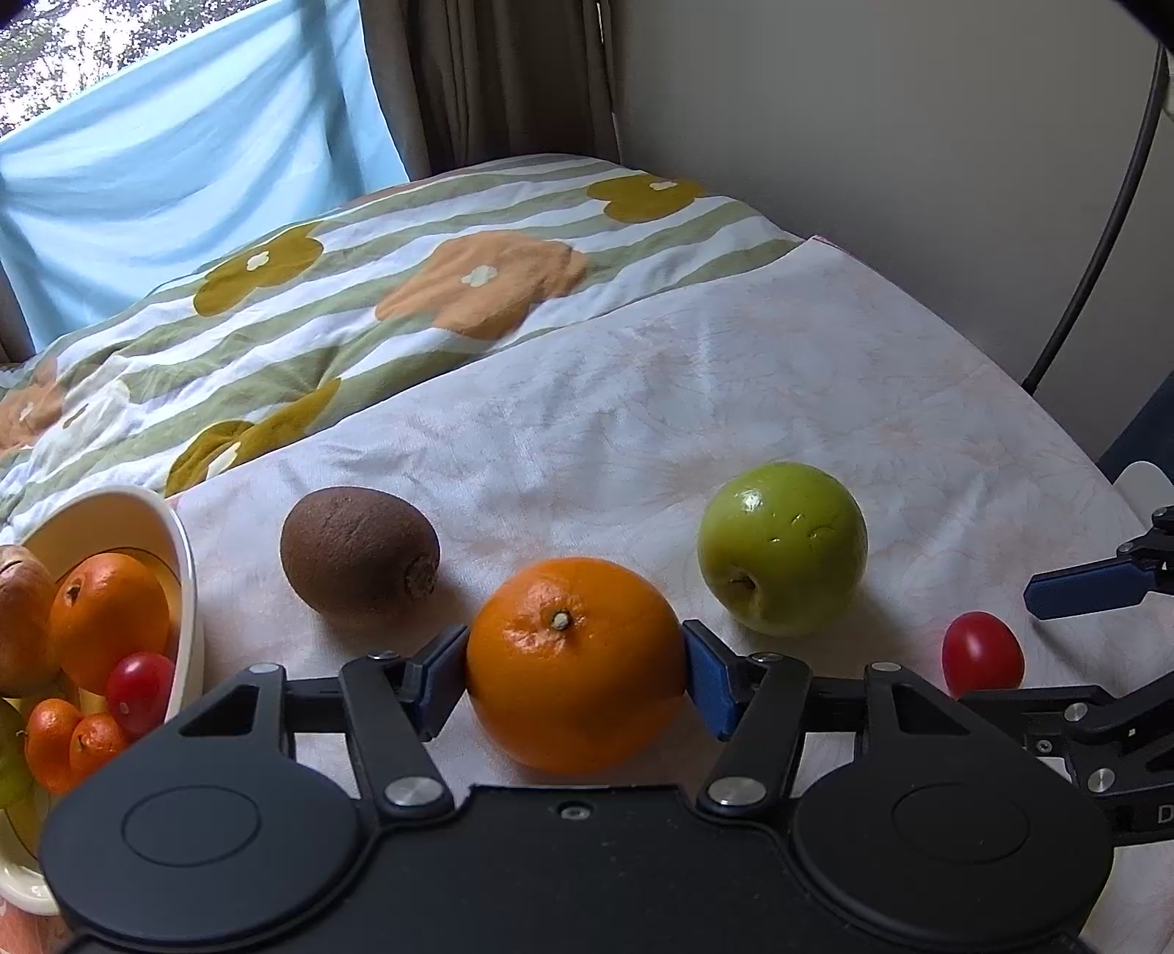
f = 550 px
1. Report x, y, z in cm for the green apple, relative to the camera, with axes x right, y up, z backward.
(5.7, -1.0, -14.4)
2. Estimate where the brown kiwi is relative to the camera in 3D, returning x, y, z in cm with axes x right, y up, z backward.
(-6.9, -1.2, -16.7)
